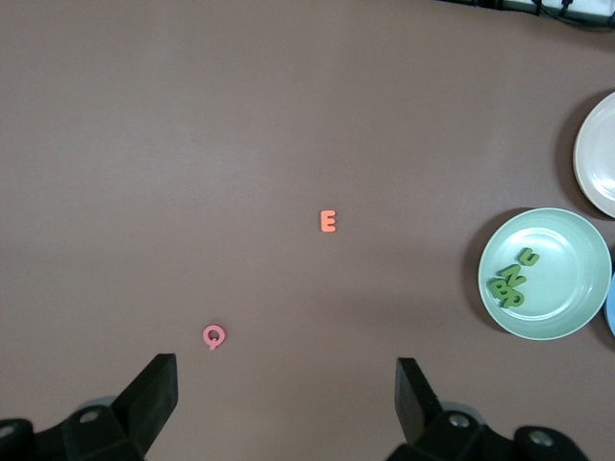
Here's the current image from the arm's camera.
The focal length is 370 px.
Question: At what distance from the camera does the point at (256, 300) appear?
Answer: 571 millimeters.

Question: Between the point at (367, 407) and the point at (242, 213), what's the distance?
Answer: 362 millimeters.

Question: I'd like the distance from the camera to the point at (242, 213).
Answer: 560 millimeters.

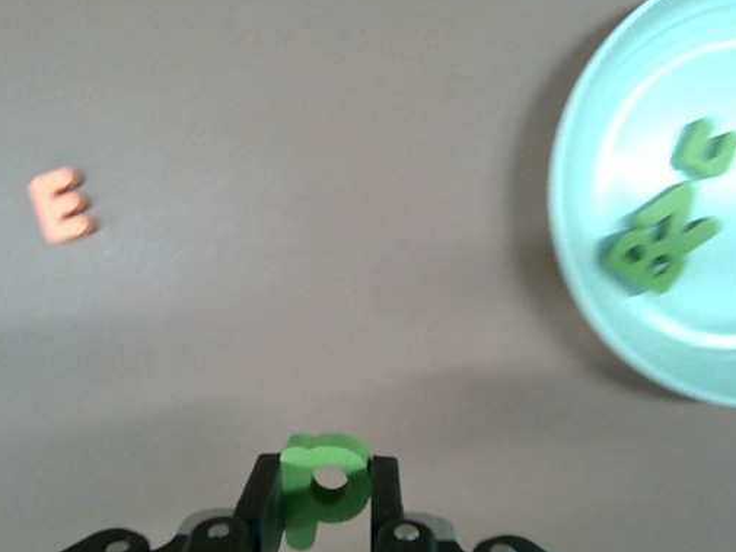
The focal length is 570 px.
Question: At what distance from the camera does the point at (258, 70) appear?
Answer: 271 millimeters.

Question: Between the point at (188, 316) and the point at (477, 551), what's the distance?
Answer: 205 millimeters.

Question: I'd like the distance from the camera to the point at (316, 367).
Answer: 281 millimeters.

